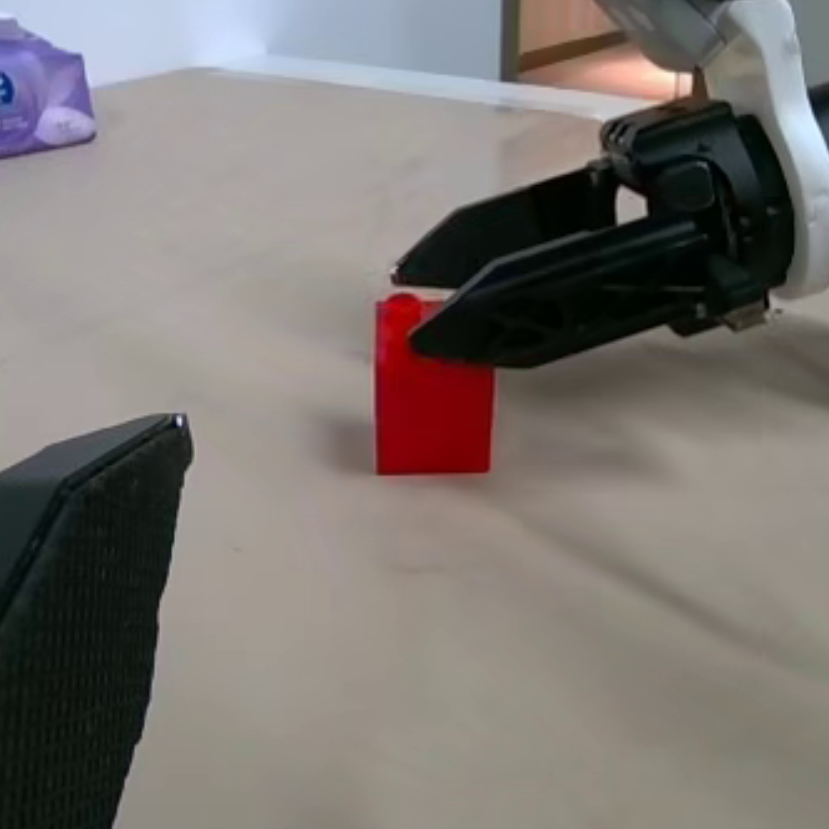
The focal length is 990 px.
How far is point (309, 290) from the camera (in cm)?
39.1
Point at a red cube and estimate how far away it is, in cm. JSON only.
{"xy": [429, 389], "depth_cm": 25.5}
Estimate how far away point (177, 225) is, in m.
0.472
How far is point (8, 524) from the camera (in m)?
0.072
